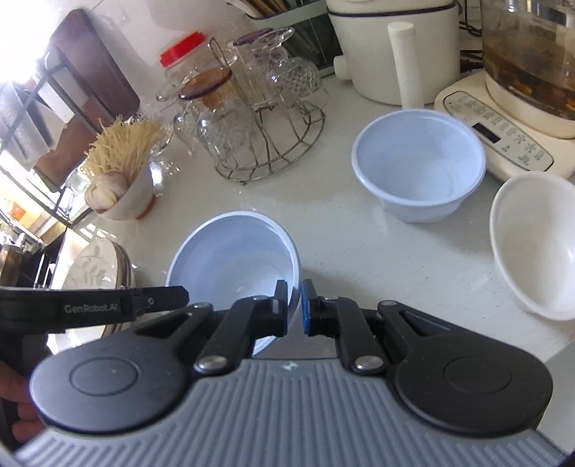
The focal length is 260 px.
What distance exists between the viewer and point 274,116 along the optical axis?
387 millimetres

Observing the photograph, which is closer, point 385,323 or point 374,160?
point 385,323

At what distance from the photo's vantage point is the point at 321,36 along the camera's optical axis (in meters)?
0.36

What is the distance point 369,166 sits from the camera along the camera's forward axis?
0.24m

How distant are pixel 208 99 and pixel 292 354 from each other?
10.04 inches

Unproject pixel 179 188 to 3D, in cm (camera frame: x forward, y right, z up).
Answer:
(39.0, -17.5, 4.9)

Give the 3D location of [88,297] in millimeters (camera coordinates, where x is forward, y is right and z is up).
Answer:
(98, -99, -38)

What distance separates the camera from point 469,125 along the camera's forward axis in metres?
0.21

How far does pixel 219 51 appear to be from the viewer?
12.37 inches

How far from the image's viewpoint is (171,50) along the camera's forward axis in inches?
14.12

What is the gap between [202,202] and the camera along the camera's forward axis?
347 mm

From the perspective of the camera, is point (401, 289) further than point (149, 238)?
No

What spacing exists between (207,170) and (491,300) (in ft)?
1.27

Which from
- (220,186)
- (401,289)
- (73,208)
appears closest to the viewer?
(401,289)

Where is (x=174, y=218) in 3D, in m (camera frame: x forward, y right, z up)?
(0.352, -0.166, 0.001)

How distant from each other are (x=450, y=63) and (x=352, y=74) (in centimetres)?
14.2

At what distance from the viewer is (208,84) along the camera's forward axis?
0.23 m

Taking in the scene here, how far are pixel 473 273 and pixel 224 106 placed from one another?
285mm

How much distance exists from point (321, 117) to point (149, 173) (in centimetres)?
27.2

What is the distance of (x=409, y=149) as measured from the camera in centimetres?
25.1

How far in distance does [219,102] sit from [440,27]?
264 millimetres

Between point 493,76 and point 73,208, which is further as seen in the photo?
point 73,208

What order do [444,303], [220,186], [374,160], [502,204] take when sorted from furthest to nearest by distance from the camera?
[220,186] → [374,160] → [444,303] → [502,204]
